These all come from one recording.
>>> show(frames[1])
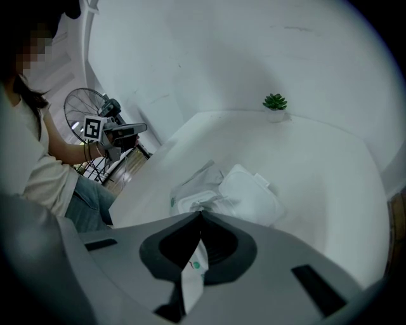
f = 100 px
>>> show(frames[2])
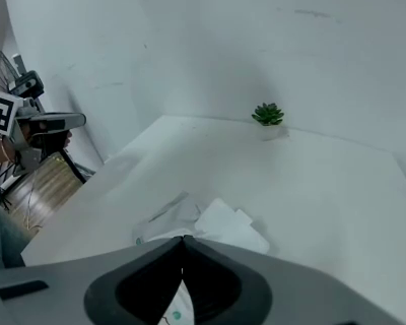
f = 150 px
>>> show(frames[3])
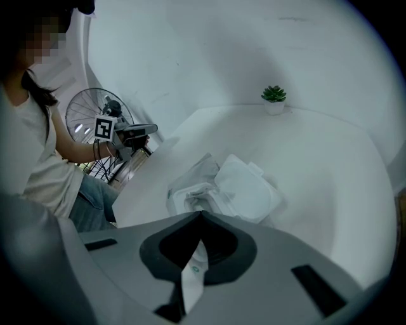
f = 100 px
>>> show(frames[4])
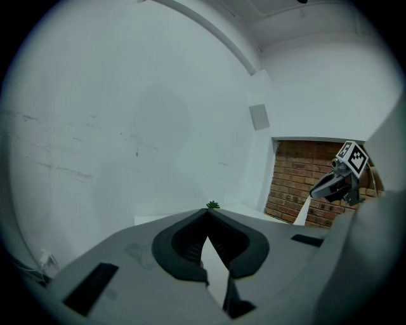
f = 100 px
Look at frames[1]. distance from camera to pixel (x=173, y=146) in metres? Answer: I'd say 0.335 m.
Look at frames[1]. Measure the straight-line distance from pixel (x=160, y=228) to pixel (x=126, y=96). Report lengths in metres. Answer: About 1.247 m.
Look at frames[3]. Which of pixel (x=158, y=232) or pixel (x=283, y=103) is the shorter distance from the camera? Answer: Going with pixel (x=158, y=232).
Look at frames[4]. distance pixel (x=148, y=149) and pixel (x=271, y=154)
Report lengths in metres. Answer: About 0.940 m.
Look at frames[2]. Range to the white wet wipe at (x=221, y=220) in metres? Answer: Depth: 0.175 m.
